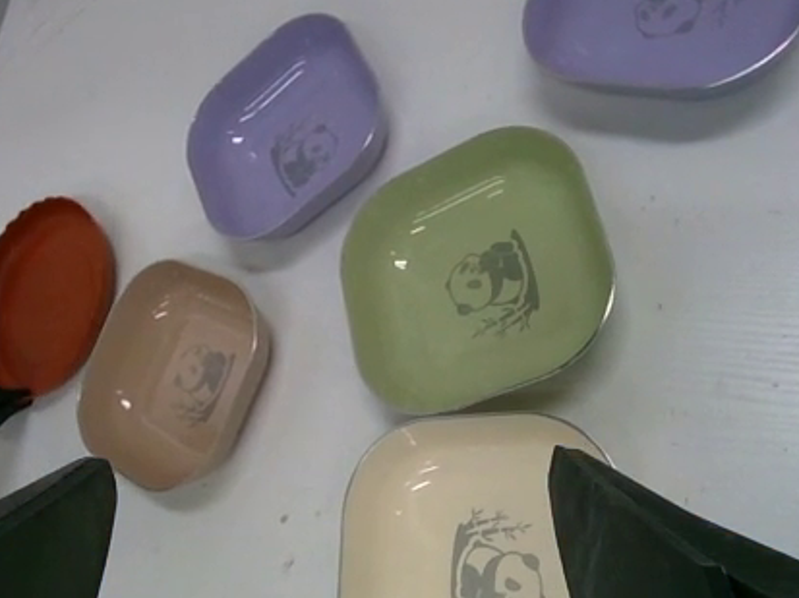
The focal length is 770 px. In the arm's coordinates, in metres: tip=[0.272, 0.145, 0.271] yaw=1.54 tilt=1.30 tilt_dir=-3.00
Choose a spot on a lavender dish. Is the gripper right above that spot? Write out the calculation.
Lavender dish: pixel (287, 132)
Spot straight below the gripper: (638, 581)
Gap right in the picture: about -0.192 m
Gap up in the picture: about 0.315 m
Picture right, in the arm's axes = (cos(yaw), sin(yaw)) = (cos(1.54), sin(1.54)) = (0.031, 1.000)
Picture up, in the arm's axes = (-sin(yaw), cos(yaw)) = (-1.000, 0.031)
Move = gap right * picture right + gap up * picture up = -0.192 * (0.031, 1.000) + 0.315 * (-1.000, 0.031) = (-0.321, -0.182) m
Target = tip + move = (0.272, 0.145) + (-0.321, -0.182) = (-0.049, -0.037) m
Distance to move = sqrt((-0.321)^2 + (-0.182)^2) = 0.369 m
Lined up (within 0.02 m)? 0.369 >= 0.02, so no
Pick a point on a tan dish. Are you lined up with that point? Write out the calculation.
Tan dish: pixel (180, 360)
Spot straight below the gripper: (638, 581)
Gap right in the picture: about -0.285 m
Gap up in the picture: about 0.166 m
Picture right, in the arm's axes = (cos(yaw), sin(yaw)) = (cos(1.54), sin(1.54)) = (0.031, 1.000)
Picture up, in the arm's axes = (-sin(yaw), cos(yaw)) = (-1.000, 0.031)
Move = gap right * picture right + gap up * picture up = -0.285 * (0.031, 1.000) + 0.166 * (-1.000, 0.031) = (-0.175, -0.280) m
Target = tip + move = (0.272, 0.145) + (-0.175, -0.280) = (0.097, -0.135) m
Distance to move = sqrt((-0.175)^2 + (-0.280)^2) = 0.330 m
Lined up (within 0.02 m)? 0.330 >= 0.02, so no
